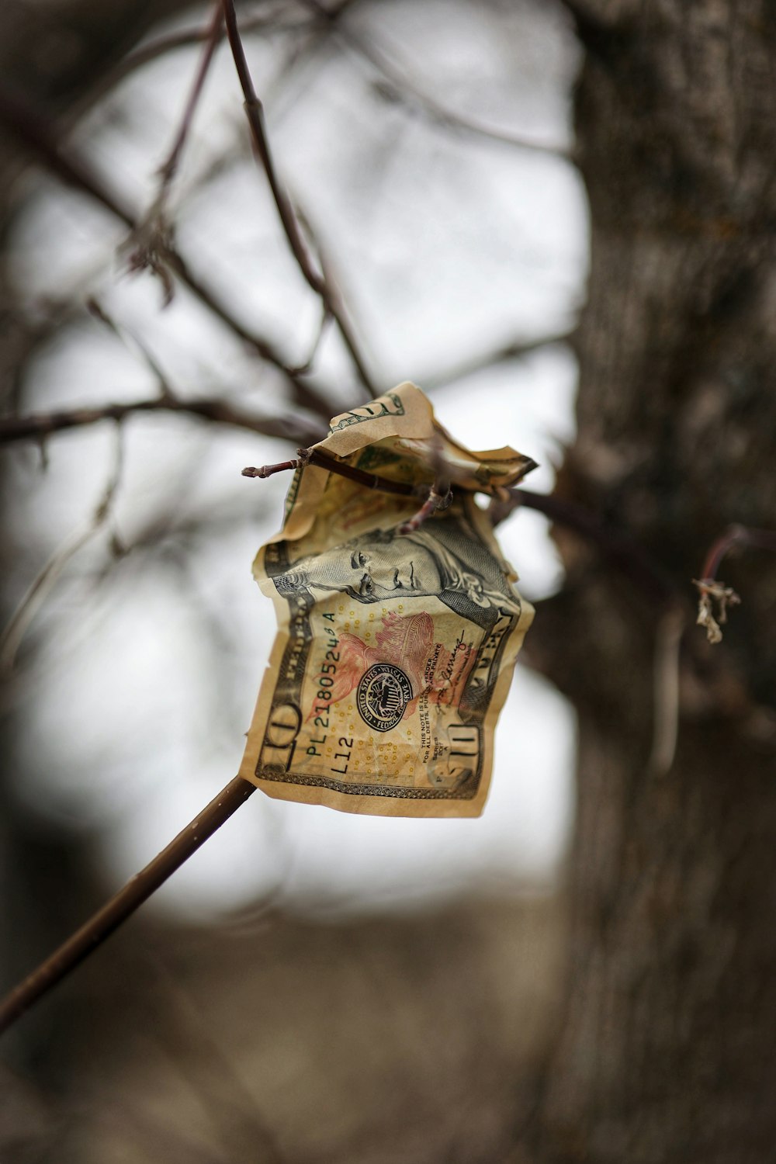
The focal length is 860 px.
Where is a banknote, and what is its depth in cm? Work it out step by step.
Location: (386, 621)
Edges: (369, 810), (410, 384)
Apparent size = sqrt((410 - 369)^2 + (810 - 384)^2) = 428 px
True size: about 11.0 cm
Distance = focal length * true size / apparent size = 860 * 11.0 / 428 = 22.1 cm
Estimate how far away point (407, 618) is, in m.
0.22
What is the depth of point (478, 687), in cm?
22.8
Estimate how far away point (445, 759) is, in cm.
22.3
